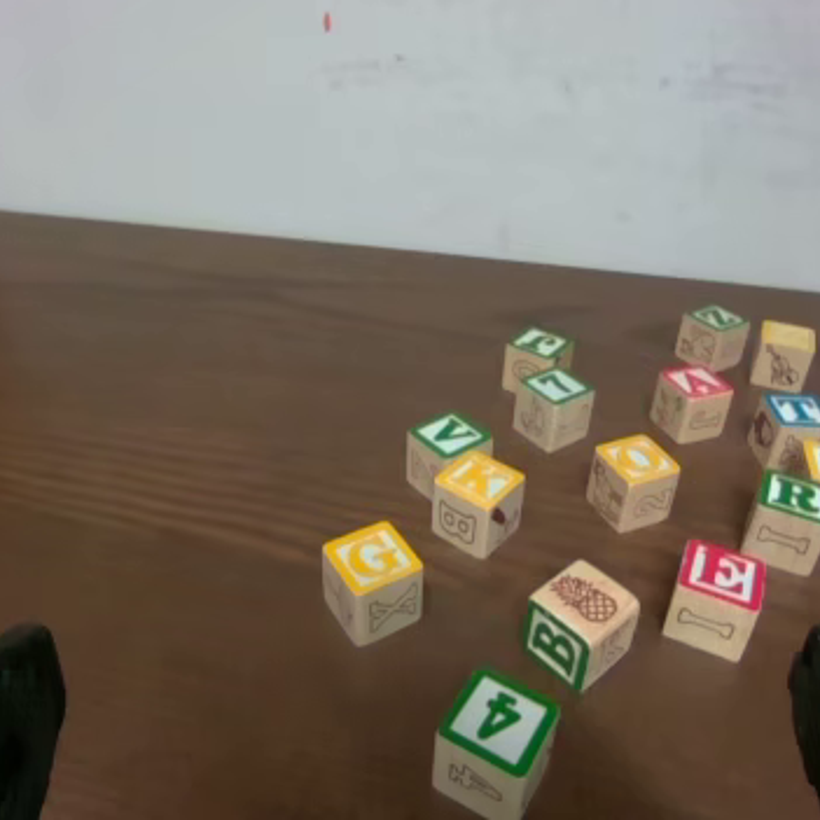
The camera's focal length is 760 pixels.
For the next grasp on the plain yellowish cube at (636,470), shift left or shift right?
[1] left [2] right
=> 2
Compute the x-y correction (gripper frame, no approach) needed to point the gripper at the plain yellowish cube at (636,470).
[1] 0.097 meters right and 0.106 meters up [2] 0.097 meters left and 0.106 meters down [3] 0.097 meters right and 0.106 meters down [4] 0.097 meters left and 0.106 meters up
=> 3
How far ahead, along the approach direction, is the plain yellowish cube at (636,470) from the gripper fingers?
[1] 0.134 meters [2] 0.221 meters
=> 2
